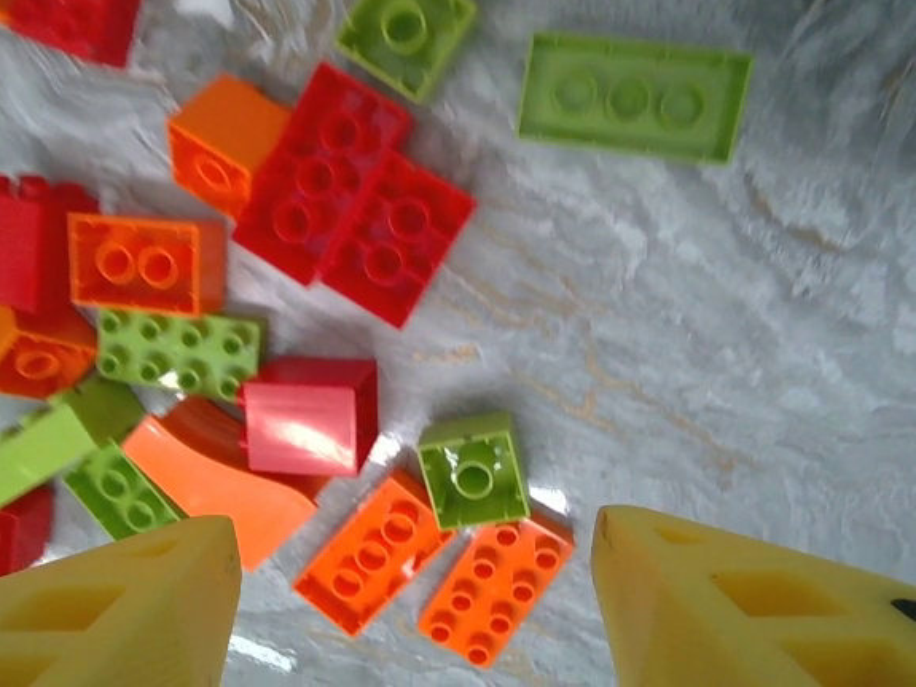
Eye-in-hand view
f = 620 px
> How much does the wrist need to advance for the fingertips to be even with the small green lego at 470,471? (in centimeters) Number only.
10.0
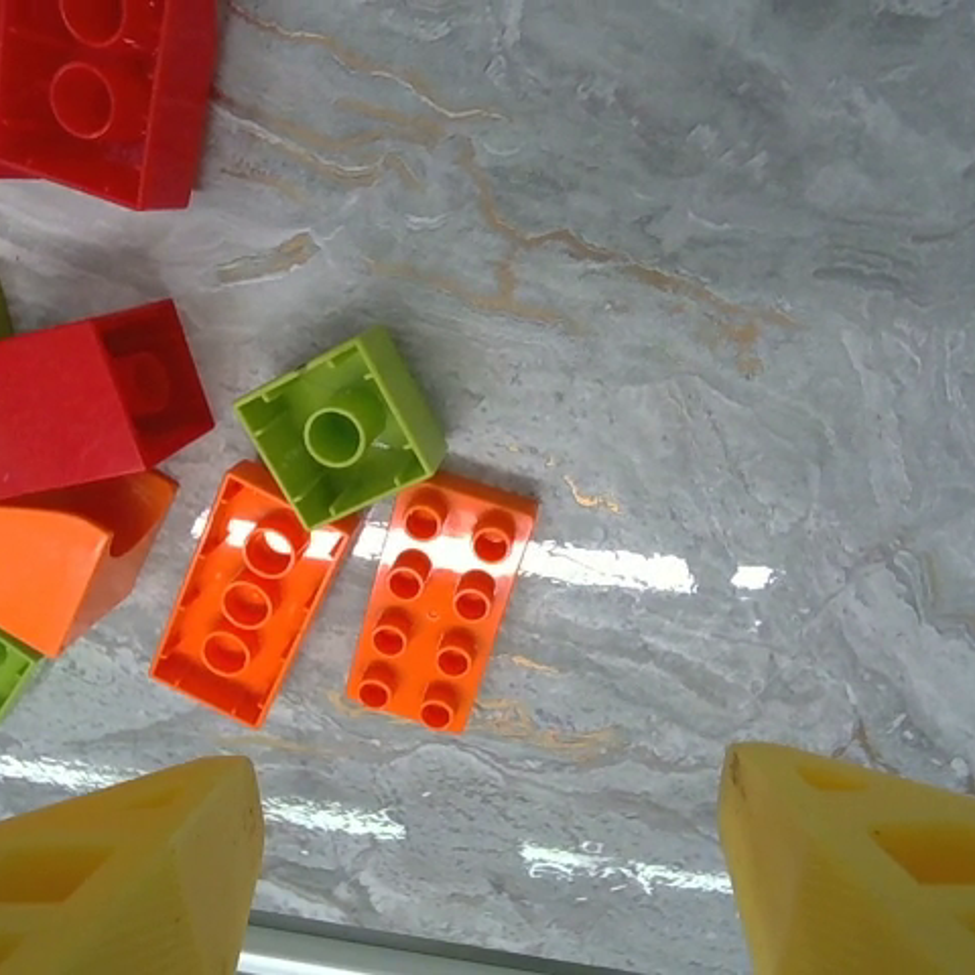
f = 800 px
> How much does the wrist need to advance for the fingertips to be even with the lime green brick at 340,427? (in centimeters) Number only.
8.9
